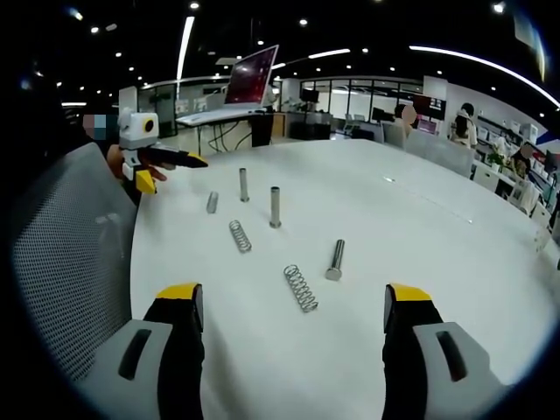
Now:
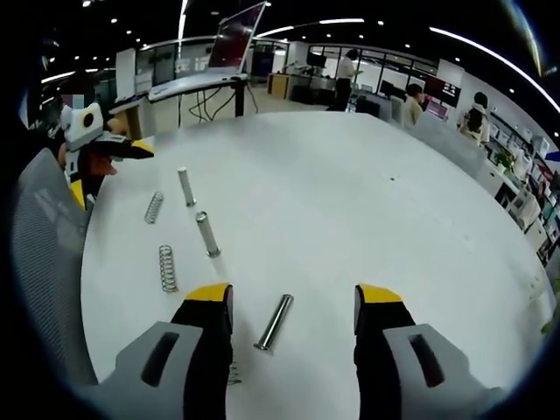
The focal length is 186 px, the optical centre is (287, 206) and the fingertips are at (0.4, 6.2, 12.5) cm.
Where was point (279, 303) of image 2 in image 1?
[336, 244]
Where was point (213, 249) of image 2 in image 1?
[277, 221]
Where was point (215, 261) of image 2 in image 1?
[278, 230]
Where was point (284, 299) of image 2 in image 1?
[339, 242]
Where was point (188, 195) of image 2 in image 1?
[243, 192]
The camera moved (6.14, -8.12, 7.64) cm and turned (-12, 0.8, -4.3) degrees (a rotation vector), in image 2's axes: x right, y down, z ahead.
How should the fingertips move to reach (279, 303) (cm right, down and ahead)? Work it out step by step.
Same point in image 1: (336, 244)
Lens distortion: too large to triangulate
Depth ≈ 15.2 cm
Right of the camera ≈ -0.7 cm
Down from the camera ≈ 8.8 cm
Offset = (right, down, depth) - fingertips = (-0.7, 8.8, 15.2) - (0.4, 6.2, 12.5) = (-1.1, 2.6, 2.7) cm
Between the fingers? no
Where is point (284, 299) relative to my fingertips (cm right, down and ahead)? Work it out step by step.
Same point in image 1: (339, 242)
Lens distortion: small
With the camera's turn undone = (339, 242) rotated by (12, -0.8, 4.3) degrees = (334, 206)
Shift in y = 206 - 299 = -93 px
Pixels from centre = 206 - 206 = 0 px
Depth = (focal length * move down - pixels from centre * move ahead) / shift = (186 * (-8.12) - 0 * 7.64) / (-93) = (-1510.32 - 0) / (-93) = -1510.32 / (-93) = 16.2 cm
Right of the camera ≈ -0.2 cm
Down from the camera ≈ 9.0 cm
Offset = (right, down, depth) - fingertips = (-0.2, 9.0, 16.2) - (0.4, 6.2, 12.5) = (-0.6, 2.8, 3.7) cm
Between the fingers? no
